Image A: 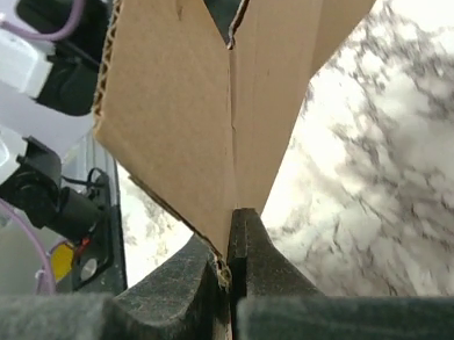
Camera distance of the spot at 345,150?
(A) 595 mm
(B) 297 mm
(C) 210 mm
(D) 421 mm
D
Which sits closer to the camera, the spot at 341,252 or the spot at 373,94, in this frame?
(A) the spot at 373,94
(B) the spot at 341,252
B
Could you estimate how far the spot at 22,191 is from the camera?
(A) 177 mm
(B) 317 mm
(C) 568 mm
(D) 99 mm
C
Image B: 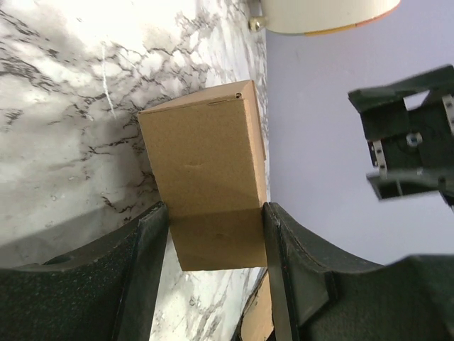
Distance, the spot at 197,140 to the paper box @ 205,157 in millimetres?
9 mm.
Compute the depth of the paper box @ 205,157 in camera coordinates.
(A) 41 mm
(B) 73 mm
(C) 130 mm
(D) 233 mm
C
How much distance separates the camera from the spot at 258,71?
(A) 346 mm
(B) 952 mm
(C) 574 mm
C
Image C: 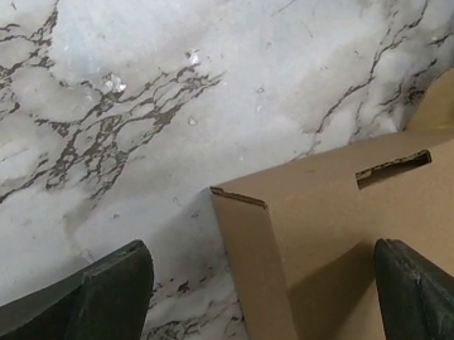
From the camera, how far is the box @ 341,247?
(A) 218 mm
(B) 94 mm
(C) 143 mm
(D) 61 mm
C
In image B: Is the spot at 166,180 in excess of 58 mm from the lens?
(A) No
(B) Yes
B
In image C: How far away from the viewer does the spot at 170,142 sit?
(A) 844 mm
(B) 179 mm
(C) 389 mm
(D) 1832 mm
B
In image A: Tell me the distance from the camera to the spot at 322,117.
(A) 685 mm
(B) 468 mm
B
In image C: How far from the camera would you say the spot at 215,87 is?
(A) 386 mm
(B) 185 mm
B
